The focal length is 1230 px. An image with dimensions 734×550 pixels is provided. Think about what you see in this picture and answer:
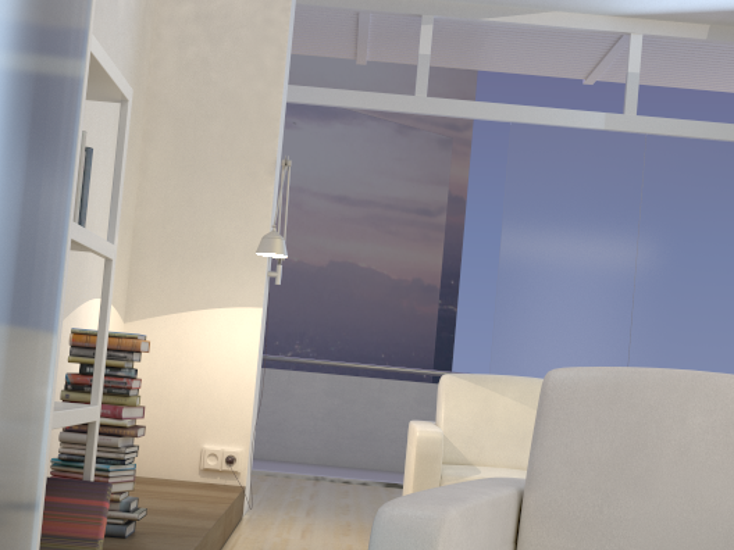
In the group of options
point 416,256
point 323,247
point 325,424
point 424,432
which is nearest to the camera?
point 424,432

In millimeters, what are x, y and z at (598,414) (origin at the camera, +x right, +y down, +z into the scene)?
(489, 296, 2620)

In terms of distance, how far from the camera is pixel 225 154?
253 inches

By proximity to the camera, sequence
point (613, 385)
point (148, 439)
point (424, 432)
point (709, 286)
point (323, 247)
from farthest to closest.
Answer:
point (323, 247) > point (709, 286) > point (148, 439) > point (424, 432) > point (613, 385)

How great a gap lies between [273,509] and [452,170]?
10.6m

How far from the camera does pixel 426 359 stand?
16.0 meters

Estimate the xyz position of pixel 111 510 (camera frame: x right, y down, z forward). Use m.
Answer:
(-0.87, 0.81, 4.17)

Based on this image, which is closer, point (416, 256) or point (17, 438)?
point (17, 438)

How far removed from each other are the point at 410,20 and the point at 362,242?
19.9ft

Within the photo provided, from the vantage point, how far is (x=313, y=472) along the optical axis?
29.8 feet

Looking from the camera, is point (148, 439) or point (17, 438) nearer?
point (17, 438)

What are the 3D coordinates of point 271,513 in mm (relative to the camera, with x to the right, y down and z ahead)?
(-516, 1290, 6626)

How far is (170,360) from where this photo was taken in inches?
250

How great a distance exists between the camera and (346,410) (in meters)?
10.0

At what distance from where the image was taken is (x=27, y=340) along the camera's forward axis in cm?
177

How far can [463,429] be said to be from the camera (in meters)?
6.35

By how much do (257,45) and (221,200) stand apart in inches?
33.2

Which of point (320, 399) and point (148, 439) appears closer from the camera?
point (148, 439)

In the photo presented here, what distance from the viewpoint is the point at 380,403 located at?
10039 millimetres

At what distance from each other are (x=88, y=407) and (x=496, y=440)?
3.34 metres

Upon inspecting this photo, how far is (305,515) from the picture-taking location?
6.65m

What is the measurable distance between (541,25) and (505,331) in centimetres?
227

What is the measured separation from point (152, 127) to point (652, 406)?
4340mm
